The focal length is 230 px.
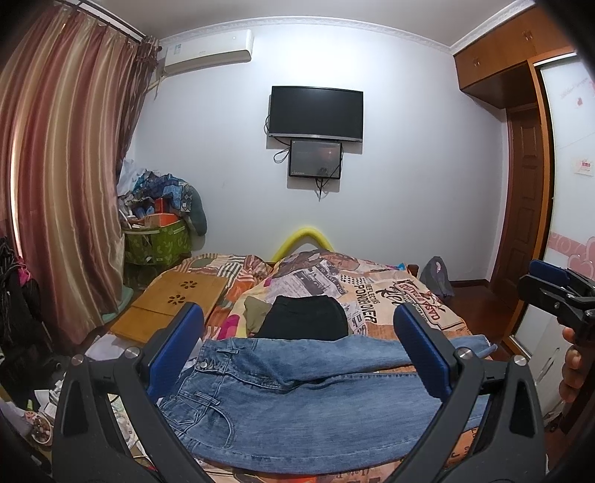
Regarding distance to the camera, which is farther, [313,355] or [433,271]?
[433,271]

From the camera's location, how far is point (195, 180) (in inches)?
69.49

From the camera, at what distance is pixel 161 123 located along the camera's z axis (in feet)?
5.350

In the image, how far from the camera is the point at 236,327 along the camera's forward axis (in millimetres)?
645

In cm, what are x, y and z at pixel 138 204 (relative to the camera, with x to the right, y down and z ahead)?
(-127.6, -28.6, 149.2)

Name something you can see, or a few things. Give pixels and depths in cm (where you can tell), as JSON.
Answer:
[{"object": "patterned bedspread", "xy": [387, 290], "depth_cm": 83.9}, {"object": "folded black garment", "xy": [305, 320], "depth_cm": 62.5}, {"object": "wooden lap desk", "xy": [175, 301], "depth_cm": 78.5}, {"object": "wardrobe", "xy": [558, 204]}]

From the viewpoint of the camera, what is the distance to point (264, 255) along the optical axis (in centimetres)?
192.6

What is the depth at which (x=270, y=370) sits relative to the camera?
408 millimetres

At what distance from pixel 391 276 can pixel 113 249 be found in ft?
5.978

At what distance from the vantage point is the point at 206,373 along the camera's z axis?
1.213ft

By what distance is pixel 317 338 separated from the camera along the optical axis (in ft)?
1.813

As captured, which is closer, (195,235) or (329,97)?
(329,97)

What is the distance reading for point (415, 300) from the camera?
0.733m

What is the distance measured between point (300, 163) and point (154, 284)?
1296 millimetres

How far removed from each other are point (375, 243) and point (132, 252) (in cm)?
201.6

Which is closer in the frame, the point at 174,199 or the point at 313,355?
the point at 313,355

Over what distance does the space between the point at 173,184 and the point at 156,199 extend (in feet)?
0.610

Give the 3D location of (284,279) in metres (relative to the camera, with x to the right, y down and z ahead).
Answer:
(-0.059, 0.164, 0.958)
